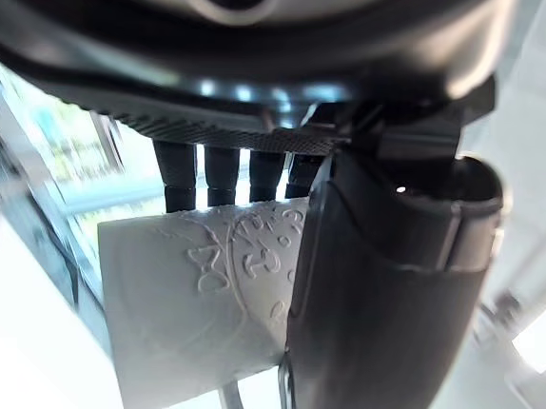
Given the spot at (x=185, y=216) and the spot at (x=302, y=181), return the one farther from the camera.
the spot at (x=302, y=181)

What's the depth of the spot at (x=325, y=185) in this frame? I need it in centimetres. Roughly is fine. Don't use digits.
six centimetres

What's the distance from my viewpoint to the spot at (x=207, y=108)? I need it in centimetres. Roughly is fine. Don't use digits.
six centimetres

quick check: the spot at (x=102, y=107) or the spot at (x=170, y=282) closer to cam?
the spot at (x=102, y=107)

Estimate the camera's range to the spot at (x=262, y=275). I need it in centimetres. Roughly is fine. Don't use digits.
ten centimetres

